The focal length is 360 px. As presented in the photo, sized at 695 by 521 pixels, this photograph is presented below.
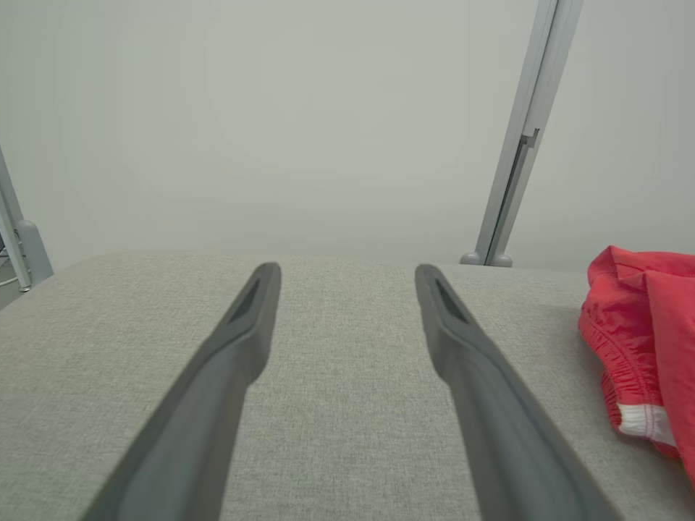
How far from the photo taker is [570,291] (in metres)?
0.400

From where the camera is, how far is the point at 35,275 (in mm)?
865

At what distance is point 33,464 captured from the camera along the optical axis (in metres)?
0.208

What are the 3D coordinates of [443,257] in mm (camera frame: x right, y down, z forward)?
(208, -7, 765)

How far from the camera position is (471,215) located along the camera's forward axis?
0.718 meters

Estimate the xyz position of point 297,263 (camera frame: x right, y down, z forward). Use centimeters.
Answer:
(-6.0, 0.3, 43.9)

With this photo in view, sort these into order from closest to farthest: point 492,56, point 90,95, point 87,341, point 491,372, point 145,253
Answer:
point 491,372 → point 87,341 → point 145,253 → point 492,56 → point 90,95

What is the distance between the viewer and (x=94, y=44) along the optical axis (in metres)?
0.599

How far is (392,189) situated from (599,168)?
1.303 ft

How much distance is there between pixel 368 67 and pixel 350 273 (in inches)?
15.33

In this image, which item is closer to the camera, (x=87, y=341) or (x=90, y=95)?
(x=87, y=341)

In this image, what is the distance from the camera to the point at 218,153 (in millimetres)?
685

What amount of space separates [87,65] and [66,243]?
404mm

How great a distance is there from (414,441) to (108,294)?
328mm

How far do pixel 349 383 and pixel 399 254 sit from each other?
51.8 cm

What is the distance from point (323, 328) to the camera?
32.1cm

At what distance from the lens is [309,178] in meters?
0.699

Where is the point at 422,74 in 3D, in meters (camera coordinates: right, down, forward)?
(0.128, -0.319, 0.594)

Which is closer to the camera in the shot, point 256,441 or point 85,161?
point 256,441

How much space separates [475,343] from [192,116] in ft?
2.347

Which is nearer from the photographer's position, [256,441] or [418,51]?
[256,441]

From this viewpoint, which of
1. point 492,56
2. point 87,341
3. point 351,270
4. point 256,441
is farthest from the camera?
point 492,56

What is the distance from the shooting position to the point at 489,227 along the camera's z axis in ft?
2.397
